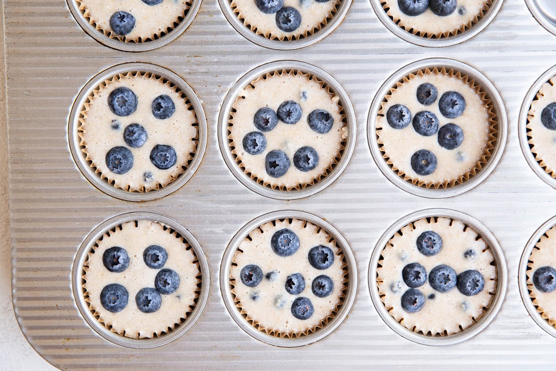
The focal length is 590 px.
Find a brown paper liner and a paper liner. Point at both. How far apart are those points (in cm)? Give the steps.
Brown paper liner: pixel (489, 142), depth ≈ 33.3 cm
Paper liner: pixel (238, 145), depth ≈ 33.2 cm
Difference across the image ≈ 14.2 cm
Depth difference = 33.3 - 33.2 = 0.1 cm
Total distance = √(difference across the image² + depth difference²) = √(14.2² + 0.1²) = 14.2 cm
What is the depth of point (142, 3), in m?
0.329
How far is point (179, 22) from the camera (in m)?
0.330
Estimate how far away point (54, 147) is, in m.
0.331
